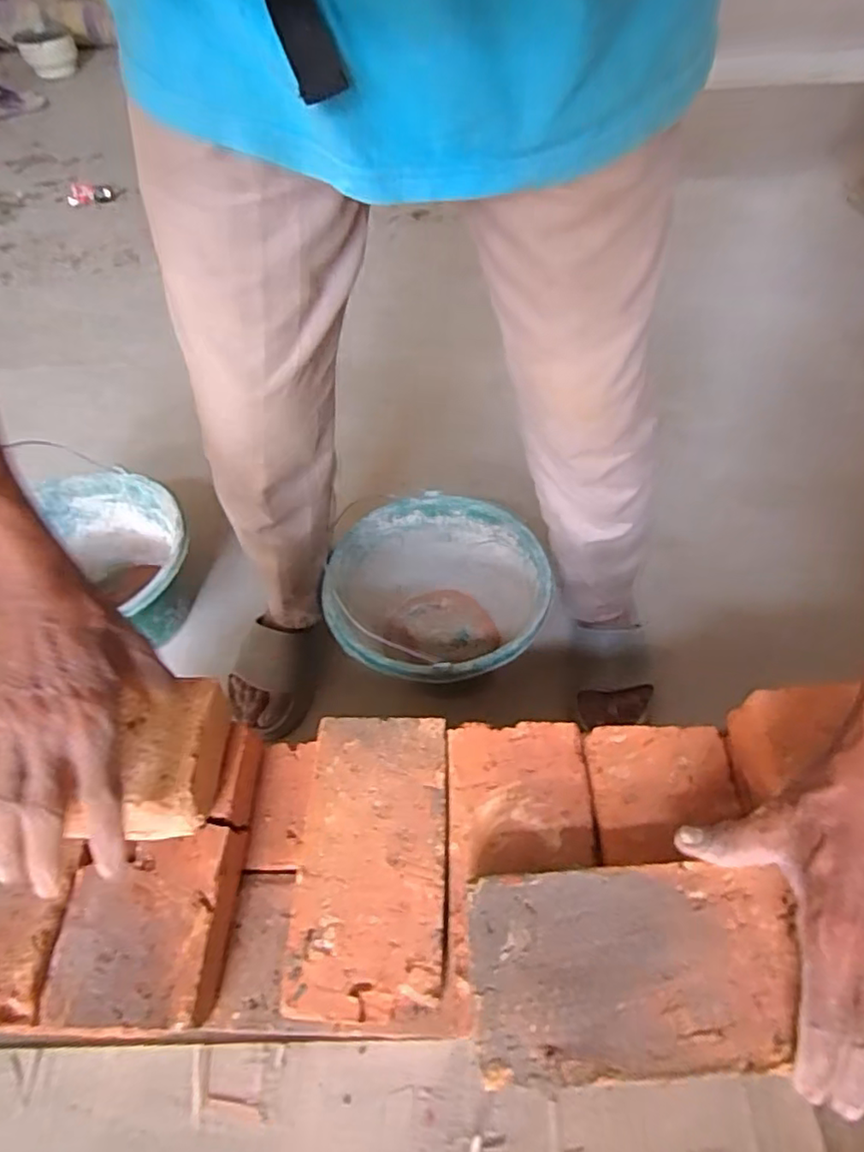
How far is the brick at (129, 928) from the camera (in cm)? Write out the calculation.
Endpoints: (39, 1022), (244, 835)
True size ≈ 19.0 cm
Size in the image = √((244 − 39)² + (1022 − 835)²) = 277 px
Focal length ≈ 610 px
Distance = focal length × true size / size in the image = 610 × 19.0 / 277 = 41.8 cm
